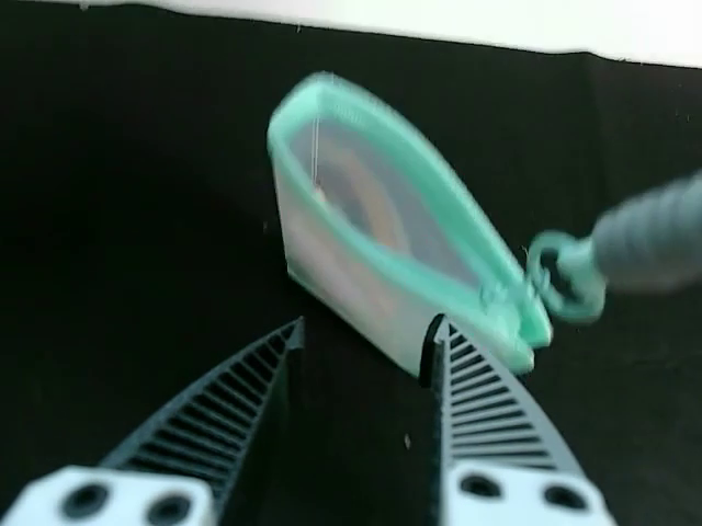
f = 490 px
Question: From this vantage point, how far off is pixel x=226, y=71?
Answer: ~15.8 inches.

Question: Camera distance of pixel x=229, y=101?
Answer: ~15.4 inches.

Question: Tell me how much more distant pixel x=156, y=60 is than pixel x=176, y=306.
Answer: ~2.6 inches.

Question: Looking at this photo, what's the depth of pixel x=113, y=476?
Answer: ~2.9 inches.

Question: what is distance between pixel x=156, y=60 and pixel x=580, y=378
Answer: ~15.6 inches.

